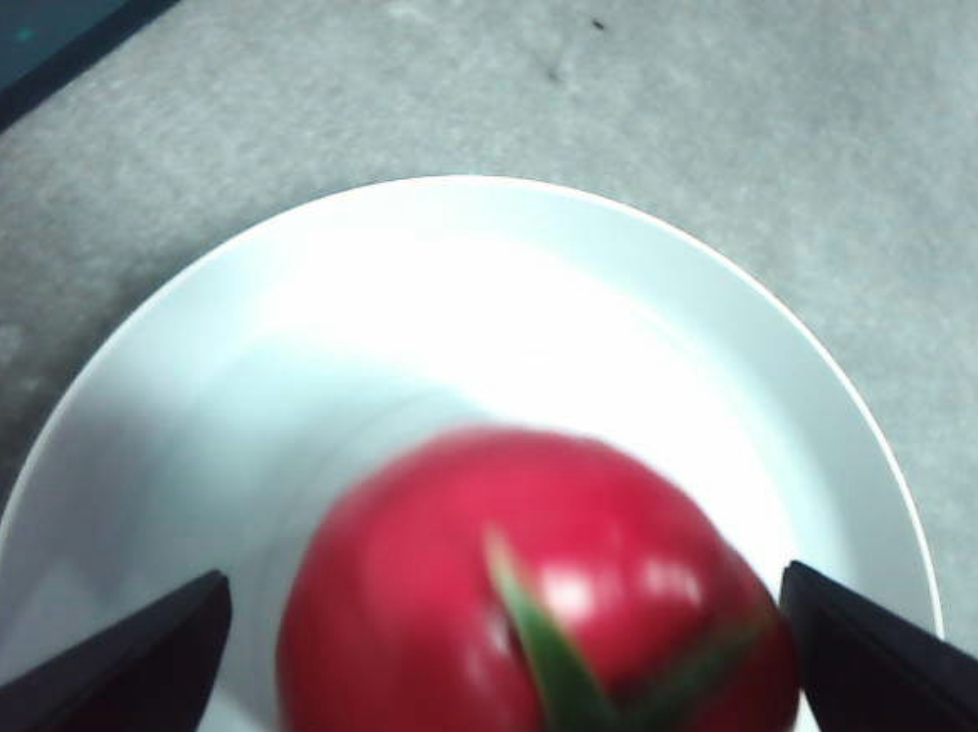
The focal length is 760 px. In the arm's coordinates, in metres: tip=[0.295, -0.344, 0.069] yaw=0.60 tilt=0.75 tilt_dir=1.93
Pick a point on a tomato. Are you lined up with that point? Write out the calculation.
Tomato: pixel (511, 670)
Where the gripper would land if lowered straight down: (514, 586)
Error right in the image ≈ -0.007 m
Error up in the image ≈ -0.014 m
Image right, in the arm's axes = (cos(yaw), sin(yaw)) = (cos(0.60), sin(0.60)) = (0.825, 0.565)
Image up, in the arm's axes = (-sin(yaw), cos(yaw)) = (-0.565, 0.825)
Move = error right × image right + error up × image up = -0.007 × (0.825, 0.565) + (-0.014) × (-0.565, 0.825) = (0.002, -0.016) m
Target = tip + move = (0.295, -0.344) + (0.002, -0.016) = (0.297, -0.360) m
Length of the move = √(0.002² + (-0.016)²) = 0.016 m
Lined up (within 0.02 m)? 0.016 < 0.02, so yes
